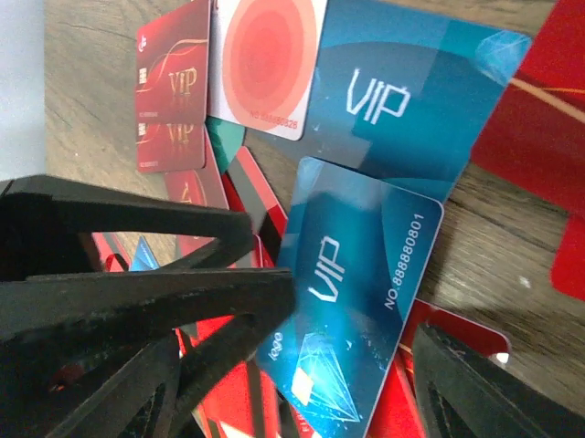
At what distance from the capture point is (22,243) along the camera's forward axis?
0.11 m

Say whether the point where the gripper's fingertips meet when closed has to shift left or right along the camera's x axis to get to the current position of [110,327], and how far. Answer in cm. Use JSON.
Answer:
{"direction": "left", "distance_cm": 3.8}

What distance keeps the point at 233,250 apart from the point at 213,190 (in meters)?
0.04

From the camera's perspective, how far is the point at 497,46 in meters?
0.08

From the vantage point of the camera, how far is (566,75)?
7.0 centimetres

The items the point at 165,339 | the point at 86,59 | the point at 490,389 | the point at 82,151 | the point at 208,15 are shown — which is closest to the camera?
the point at 490,389

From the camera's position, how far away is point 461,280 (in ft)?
0.29

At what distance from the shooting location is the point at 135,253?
0.24 metres

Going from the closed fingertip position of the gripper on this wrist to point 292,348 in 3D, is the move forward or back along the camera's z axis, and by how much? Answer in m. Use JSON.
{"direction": "forward", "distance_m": 0.033}

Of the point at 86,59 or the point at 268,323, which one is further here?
the point at 86,59

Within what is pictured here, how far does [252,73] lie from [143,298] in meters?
0.10

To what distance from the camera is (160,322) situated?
8.1cm

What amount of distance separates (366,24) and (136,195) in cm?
9.1

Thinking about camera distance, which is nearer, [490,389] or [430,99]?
[490,389]

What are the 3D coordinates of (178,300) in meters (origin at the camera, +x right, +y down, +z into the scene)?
(-0.026, 0.019, 0.082)

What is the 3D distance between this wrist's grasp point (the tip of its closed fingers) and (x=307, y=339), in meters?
0.03

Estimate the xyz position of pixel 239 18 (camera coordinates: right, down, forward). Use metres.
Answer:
(-0.020, -0.080, 0.141)

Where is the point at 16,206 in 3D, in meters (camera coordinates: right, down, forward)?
(-0.083, -0.004, 0.107)

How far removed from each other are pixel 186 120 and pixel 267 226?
2.93 inches

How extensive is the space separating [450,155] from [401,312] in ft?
0.14

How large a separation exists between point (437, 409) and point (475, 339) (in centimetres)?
1.9

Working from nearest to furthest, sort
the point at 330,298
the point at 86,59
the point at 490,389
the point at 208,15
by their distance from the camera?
the point at 490,389 < the point at 330,298 < the point at 208,15 < the point at 86,59

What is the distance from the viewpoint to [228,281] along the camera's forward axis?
3.62 inches

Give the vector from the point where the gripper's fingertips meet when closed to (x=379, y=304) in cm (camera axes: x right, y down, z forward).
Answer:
(2.4, -1.0, 0.8)

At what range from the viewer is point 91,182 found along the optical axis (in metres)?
0.30

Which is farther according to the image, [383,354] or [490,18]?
[383,354]

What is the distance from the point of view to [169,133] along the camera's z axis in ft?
0.62
